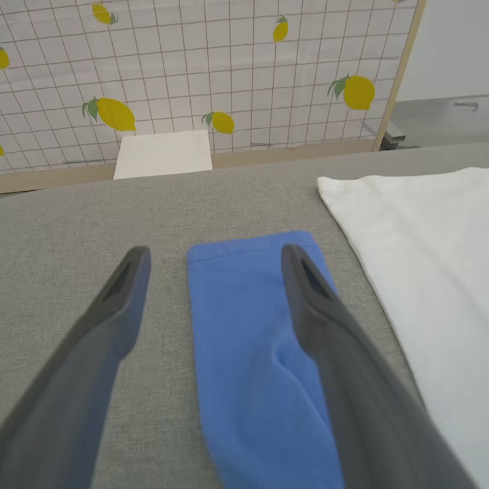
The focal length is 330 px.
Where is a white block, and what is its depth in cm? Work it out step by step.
Position in the image: (164, 154)
Opposite edges: (117, 158), (209, 149)
Size in pixels = √((209 − 117)² + (158 − 149)²) = 92 px
Physical size ≈ 21.5 cm
Distance from the camera = focal length × physical size / size in pixels = 330 × 21.5 / 92 = 77.1 cm
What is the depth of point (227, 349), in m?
0.207
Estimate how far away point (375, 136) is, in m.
0.878
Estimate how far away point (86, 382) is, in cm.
6.6
